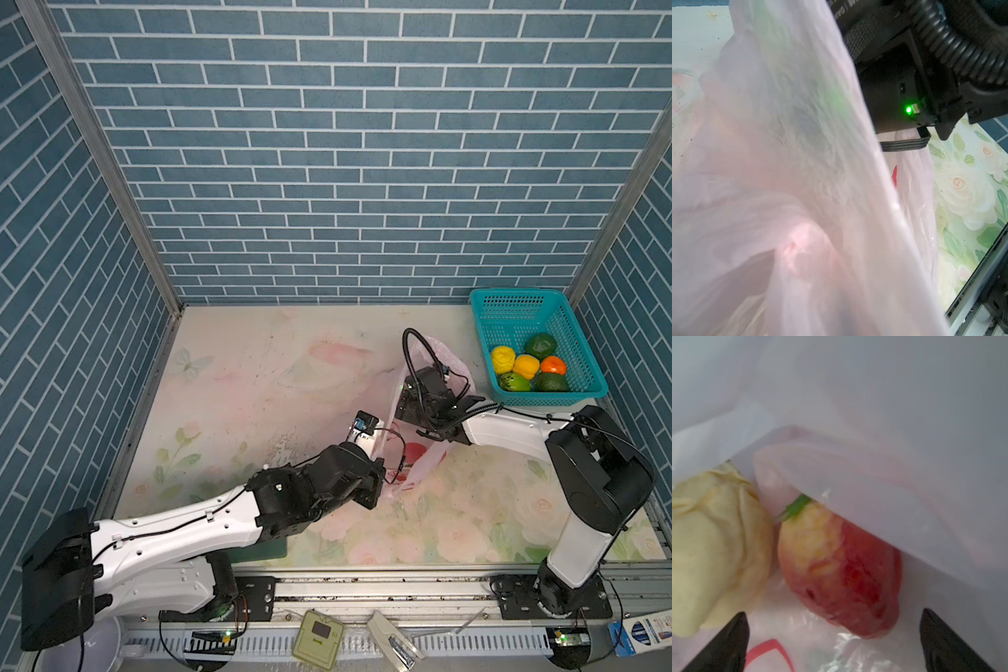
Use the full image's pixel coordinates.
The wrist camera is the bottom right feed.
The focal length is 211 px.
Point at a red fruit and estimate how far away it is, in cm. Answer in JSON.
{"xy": [844, 570], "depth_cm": 9.3}
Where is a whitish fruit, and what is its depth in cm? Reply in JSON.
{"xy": [692, 558], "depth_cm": 9.7}
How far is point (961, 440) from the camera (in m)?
0.123
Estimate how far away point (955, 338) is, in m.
0.133
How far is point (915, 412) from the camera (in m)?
0.133
